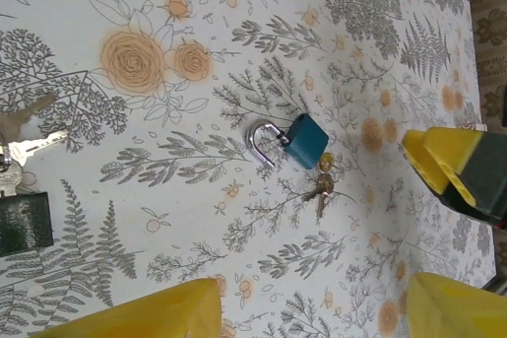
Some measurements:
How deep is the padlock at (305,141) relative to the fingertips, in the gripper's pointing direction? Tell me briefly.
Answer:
About 230 millimeters along the axis.
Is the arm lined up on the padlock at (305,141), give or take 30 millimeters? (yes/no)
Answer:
No
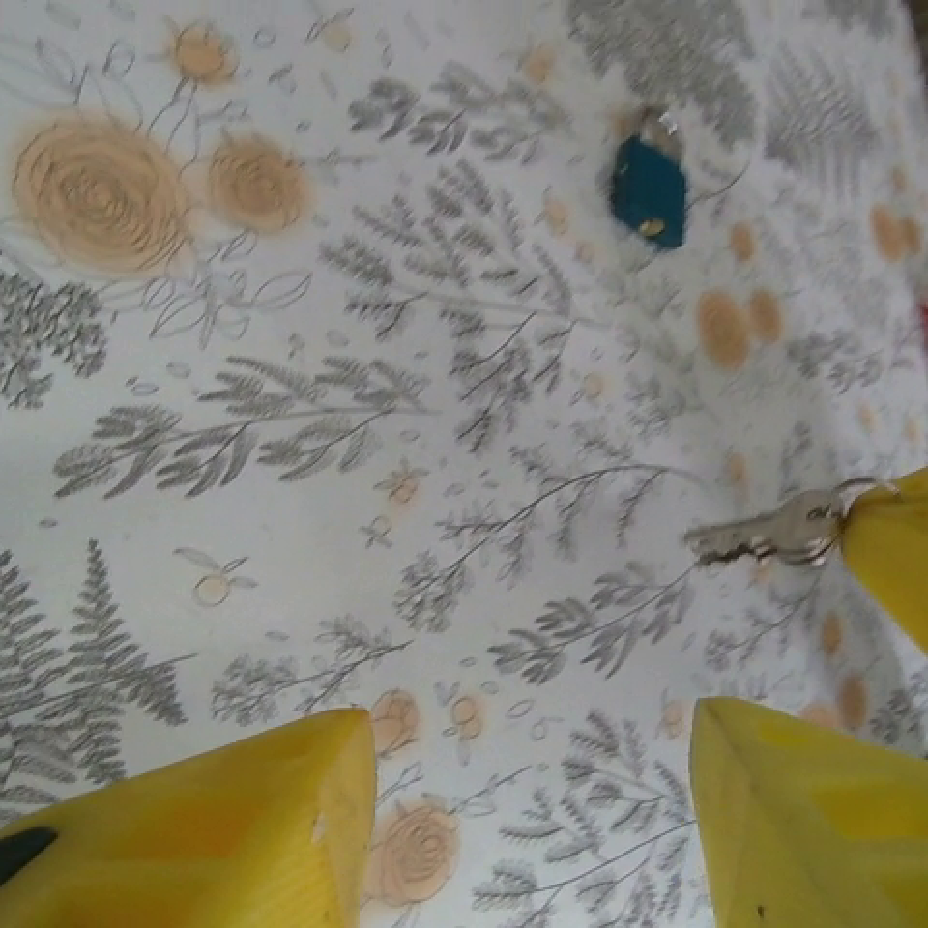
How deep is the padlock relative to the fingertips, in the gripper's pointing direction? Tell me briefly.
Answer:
About 268 millimeters along the axis.
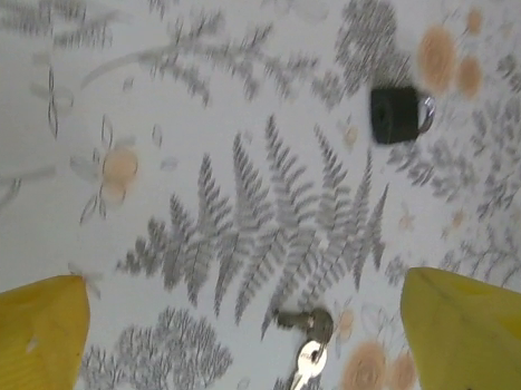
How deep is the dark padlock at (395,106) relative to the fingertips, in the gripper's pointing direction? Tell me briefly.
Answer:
About 143 millimeters along the axis.
